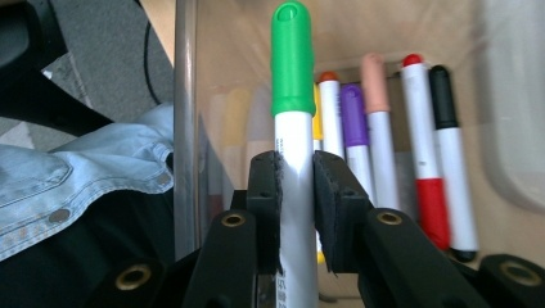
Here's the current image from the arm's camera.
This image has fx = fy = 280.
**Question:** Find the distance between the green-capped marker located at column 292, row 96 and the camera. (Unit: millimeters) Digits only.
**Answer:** 109

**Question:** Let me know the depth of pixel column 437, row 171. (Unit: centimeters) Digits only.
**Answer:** 18.7

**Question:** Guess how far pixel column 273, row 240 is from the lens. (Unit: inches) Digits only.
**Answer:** 3.1

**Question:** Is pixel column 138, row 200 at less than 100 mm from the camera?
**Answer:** Nope

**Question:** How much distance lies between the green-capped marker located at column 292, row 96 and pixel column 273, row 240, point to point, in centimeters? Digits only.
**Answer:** 5.7

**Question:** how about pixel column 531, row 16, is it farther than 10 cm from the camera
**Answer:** Yep

